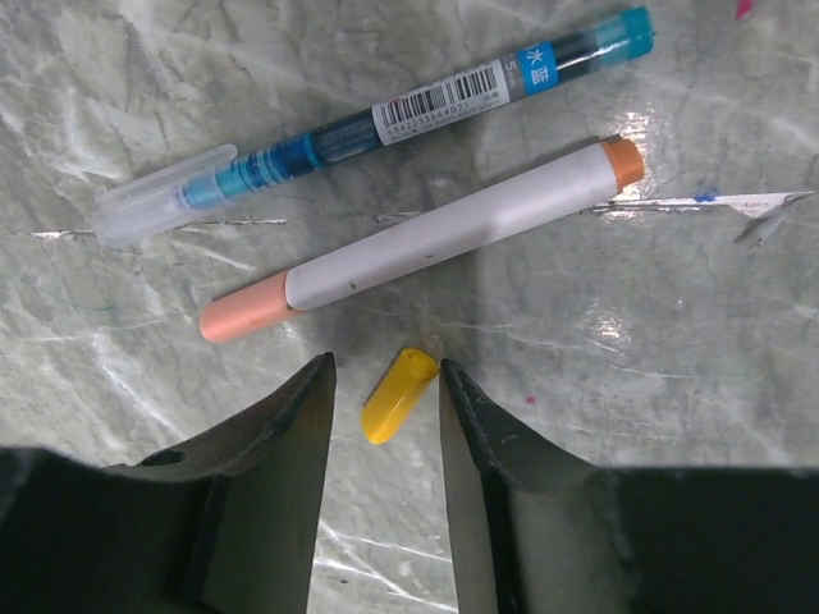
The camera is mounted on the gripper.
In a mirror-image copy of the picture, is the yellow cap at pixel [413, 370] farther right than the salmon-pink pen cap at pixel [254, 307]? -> No.
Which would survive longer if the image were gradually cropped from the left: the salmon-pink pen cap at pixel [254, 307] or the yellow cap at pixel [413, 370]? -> The yellow cap.
